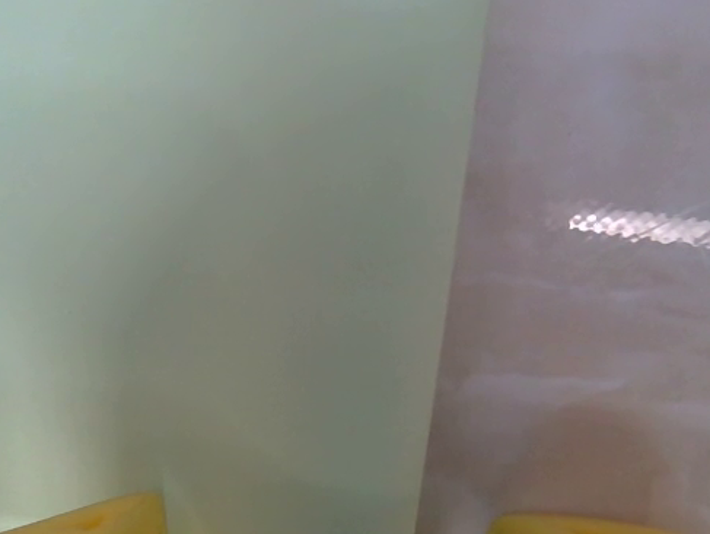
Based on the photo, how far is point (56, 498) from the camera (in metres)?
0.082

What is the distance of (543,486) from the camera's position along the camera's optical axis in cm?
7.4

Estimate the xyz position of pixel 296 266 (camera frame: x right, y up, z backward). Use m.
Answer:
(-0.007, 0.000, -0.069)

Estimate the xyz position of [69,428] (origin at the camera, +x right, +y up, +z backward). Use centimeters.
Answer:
(-4.1, -2.3, -7.9)

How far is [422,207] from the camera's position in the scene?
6.6 centimetres

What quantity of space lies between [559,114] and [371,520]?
56 millimetres

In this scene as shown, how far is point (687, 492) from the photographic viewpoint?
7.2 centimetres

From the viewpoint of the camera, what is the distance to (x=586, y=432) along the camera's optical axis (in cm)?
7.1

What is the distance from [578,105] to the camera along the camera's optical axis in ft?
0.209

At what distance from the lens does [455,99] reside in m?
0.064

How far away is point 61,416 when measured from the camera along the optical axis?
0.257 feet

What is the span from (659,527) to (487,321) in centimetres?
3.7

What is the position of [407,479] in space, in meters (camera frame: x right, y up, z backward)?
(0.007, -0.028, -0.074)

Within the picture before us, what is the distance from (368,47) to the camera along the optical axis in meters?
0.063

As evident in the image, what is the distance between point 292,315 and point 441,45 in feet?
0.114

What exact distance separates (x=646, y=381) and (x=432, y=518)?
0.032 meters

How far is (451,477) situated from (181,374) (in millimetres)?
38
